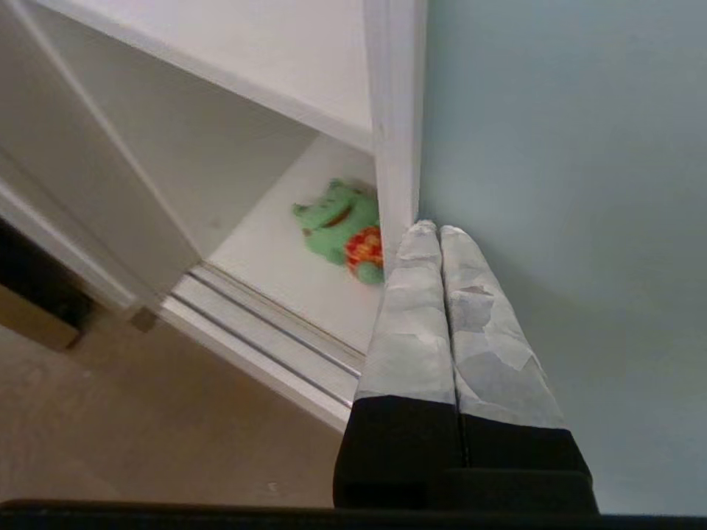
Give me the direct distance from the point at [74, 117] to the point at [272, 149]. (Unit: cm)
31.8 cm
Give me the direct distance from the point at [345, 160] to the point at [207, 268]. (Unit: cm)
30.7 cm
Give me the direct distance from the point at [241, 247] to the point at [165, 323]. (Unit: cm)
19.6 cm
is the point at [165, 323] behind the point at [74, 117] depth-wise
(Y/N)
Y
